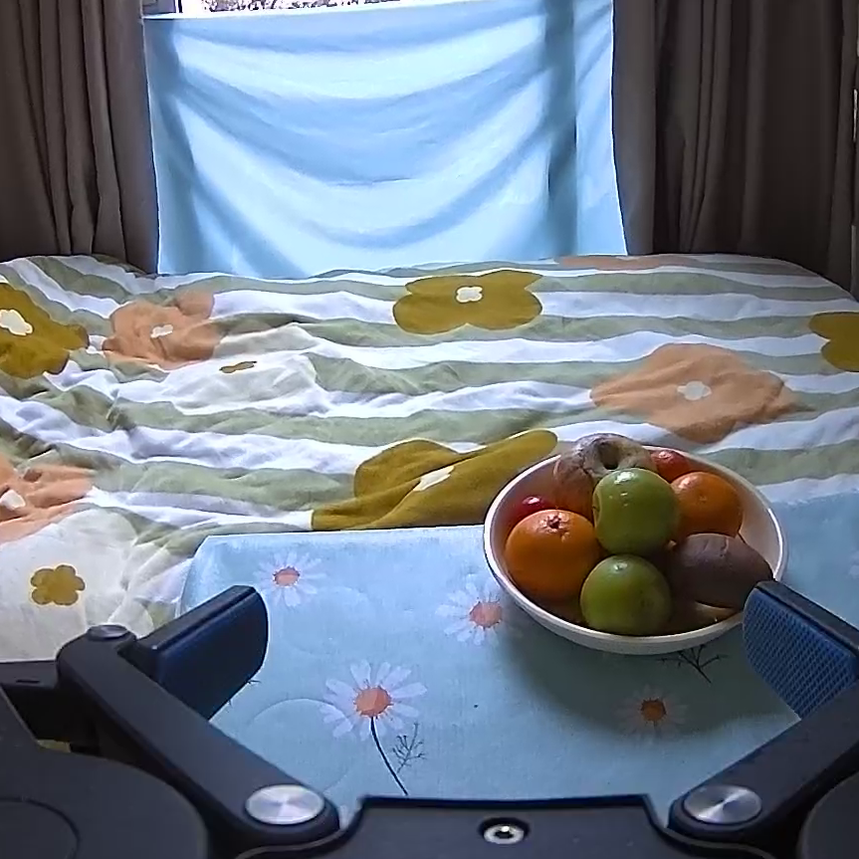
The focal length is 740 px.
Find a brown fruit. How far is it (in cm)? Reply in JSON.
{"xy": [717, 570], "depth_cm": 41.2}
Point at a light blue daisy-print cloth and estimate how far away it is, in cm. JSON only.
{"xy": [402, 679], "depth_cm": 42.3}
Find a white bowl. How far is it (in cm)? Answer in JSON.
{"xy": [496, 522], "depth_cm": 49.4}
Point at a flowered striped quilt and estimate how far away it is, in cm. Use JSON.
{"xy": [31, 440], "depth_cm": 98.4}
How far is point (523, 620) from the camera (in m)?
0.46
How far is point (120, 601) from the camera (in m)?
0.73
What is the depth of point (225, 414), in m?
1.06
